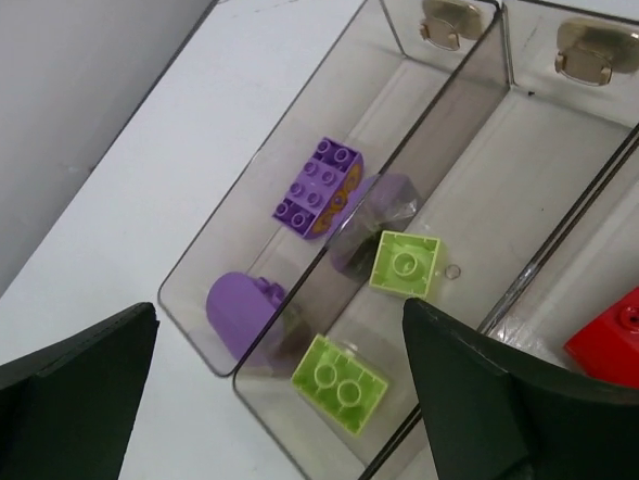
### In a horizontally flipped copy of this photo, which side of the small red plastic brick at (603, 348) would the green studded plastic brick at (329, 376) be on: right or left? Return JSON.
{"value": "right"}

### With respect to the small red plastic brick at (603, 348), does a leftward slide of the gripper in the camera image move it toward it or away from it? Return JSON.
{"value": "away from it"}

